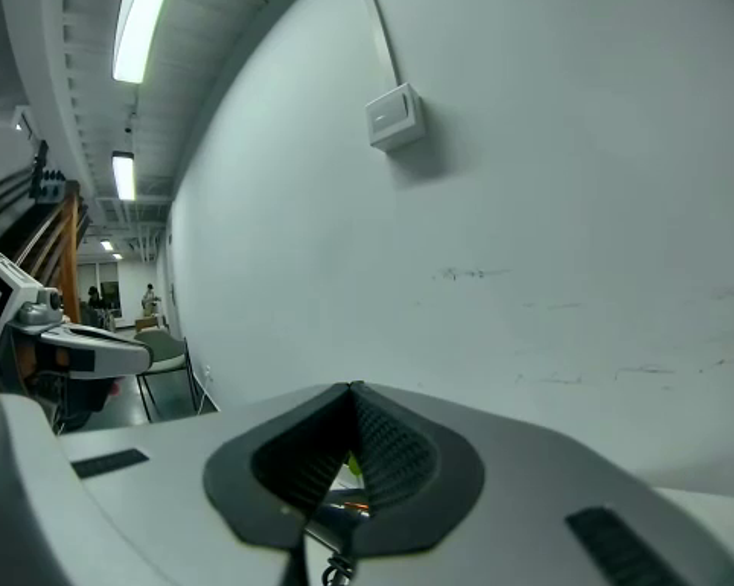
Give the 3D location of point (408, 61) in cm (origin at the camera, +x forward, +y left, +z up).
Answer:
(29.8, -8.5, 41.2)

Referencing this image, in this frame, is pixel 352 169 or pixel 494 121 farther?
pixel 352 169

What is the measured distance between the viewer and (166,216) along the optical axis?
305.5cm

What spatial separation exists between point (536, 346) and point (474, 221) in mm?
186

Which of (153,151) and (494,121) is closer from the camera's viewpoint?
(494,121)

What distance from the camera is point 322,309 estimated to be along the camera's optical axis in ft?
1.724

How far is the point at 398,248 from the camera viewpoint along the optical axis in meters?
0.380

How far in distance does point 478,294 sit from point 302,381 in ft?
1.721

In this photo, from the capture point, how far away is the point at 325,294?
1.681ft

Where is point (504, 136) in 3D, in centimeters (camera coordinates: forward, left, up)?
(24.8, -19.0, 20.6)

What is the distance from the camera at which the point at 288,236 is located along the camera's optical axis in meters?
0.579

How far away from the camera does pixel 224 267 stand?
3.154ft

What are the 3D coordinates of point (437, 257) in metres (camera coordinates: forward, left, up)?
(0.339, -0.107, 0.052)

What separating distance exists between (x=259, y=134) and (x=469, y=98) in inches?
27.78

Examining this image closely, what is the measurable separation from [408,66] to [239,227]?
77.8 cm

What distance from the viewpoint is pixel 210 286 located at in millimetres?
1176

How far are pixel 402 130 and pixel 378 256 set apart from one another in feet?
0.696

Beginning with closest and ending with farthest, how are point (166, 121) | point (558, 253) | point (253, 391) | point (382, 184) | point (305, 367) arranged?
point (558, 253) → point (382, 184) → point (305, 367) → point (253, 391) → point (166, 121)

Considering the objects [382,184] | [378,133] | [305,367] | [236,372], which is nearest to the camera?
[378,133]

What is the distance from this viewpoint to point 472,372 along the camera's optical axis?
0.325 metres

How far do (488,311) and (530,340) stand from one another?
68 mm

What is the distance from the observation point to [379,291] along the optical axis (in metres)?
0.415
